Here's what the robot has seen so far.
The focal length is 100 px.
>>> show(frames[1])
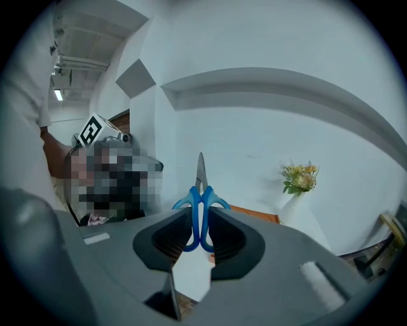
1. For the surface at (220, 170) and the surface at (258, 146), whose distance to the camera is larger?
the surface at (220, 170)
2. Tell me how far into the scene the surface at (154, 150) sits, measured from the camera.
around 62 centimeters
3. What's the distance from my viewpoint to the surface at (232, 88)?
around 49 centimeters
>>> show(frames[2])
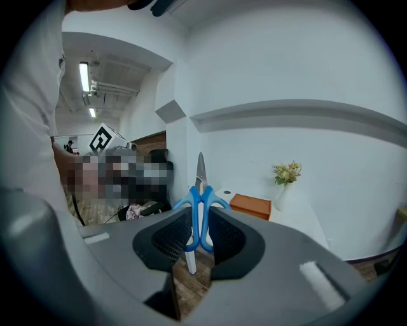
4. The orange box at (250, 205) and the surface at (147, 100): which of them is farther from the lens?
the surface at (147, 100)
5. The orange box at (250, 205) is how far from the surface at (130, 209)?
around 110 centimeters
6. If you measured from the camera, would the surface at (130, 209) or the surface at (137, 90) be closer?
the surface at (130, 209)
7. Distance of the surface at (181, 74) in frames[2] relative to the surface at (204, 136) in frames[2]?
around 72 centimeters
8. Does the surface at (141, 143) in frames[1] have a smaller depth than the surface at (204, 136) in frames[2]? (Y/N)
Y
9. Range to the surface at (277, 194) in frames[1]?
around 51 centimeters
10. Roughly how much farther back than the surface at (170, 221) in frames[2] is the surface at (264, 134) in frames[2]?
around 60 centimeters
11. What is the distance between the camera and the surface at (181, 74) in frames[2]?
around 79 centimeters
